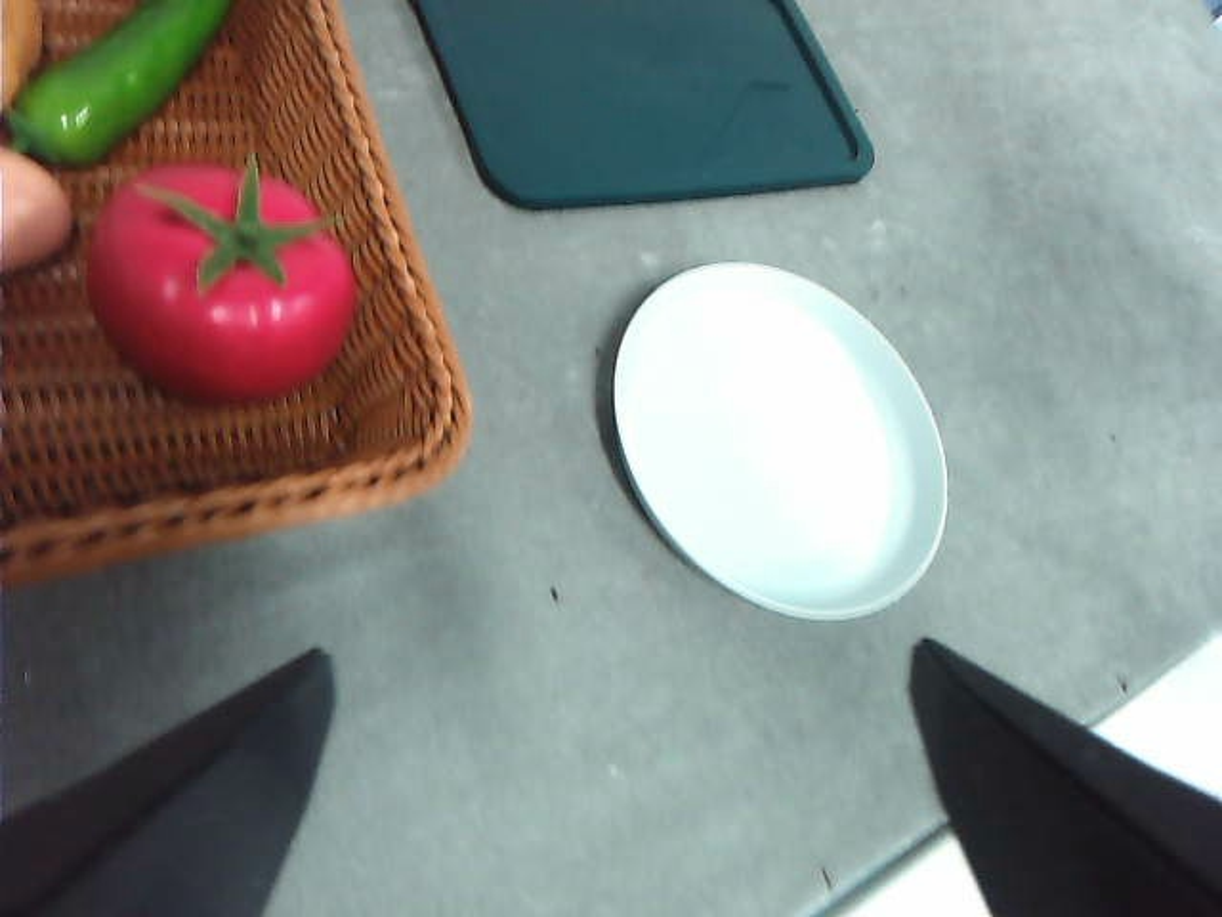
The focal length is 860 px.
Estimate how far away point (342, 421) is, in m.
0.343
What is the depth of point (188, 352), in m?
0.276
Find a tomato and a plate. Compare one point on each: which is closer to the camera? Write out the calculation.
Tomato: pixel (224, 283), depth ≈ 27.3 cm
Plate: pixel (779, 438), depth ≈ 43.6 cm
Compare the depths: 27.3 < 43.6
Answer: tomato
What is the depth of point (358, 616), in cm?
32.4
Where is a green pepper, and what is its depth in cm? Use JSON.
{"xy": [115, 77], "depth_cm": 32.7}
